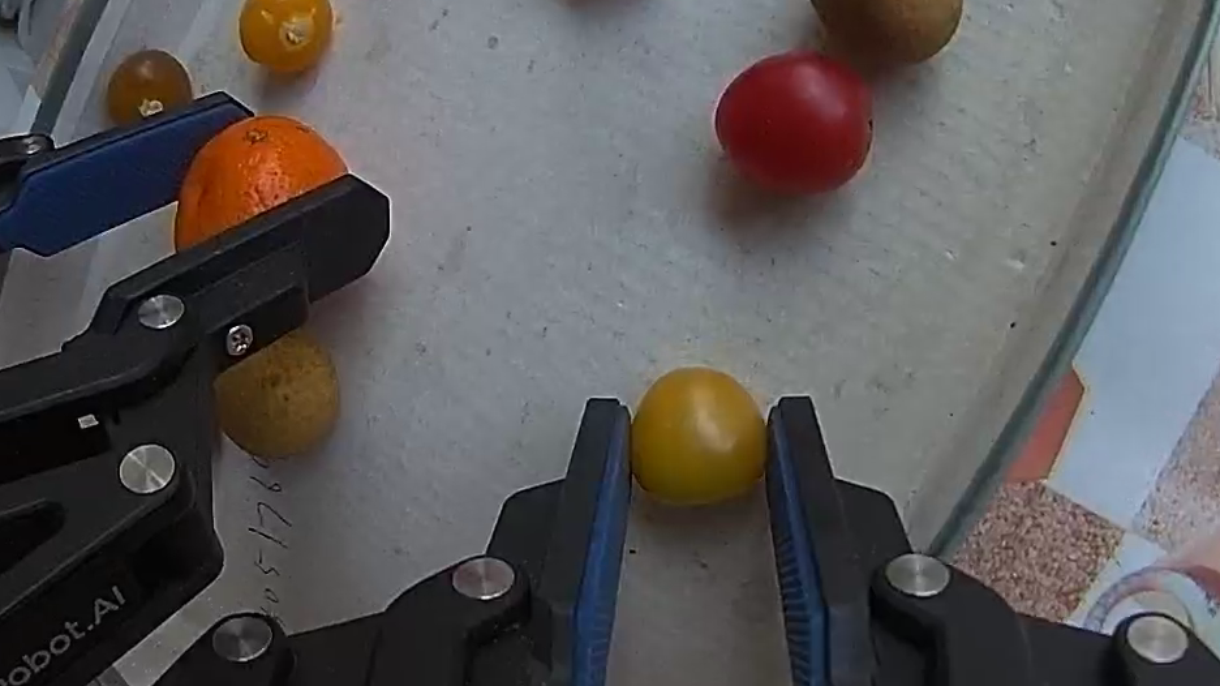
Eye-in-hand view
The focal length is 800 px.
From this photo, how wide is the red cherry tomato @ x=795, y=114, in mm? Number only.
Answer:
24
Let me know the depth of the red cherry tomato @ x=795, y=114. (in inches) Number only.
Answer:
4.6
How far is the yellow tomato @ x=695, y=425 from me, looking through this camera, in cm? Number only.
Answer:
11.4
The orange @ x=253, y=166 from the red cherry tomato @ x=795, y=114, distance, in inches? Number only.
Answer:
3.7
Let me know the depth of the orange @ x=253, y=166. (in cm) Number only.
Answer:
12.8
